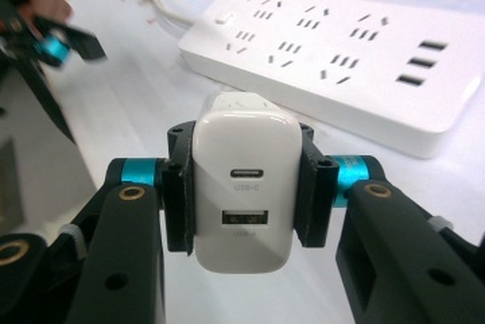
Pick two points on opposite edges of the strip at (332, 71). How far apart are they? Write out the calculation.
Actual size ≈ 20.9 cm
Opposite edges: (179, 52), (476, 89)
Apparent size = sqrt((476 - 179)^2 + (89 - 52)^2) = 299 px
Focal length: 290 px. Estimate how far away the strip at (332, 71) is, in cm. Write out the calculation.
Depth = focal length * actual size / apparent size = 290 * 20.9 / 299 = 20.3 cm
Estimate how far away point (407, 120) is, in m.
0.157
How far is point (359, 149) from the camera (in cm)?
19.0
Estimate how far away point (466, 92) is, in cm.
15.3
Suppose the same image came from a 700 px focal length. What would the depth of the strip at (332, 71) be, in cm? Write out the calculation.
Depth = focal length * actual size / apparent size = 700 * 20.9 / 299 = 48.9 cm
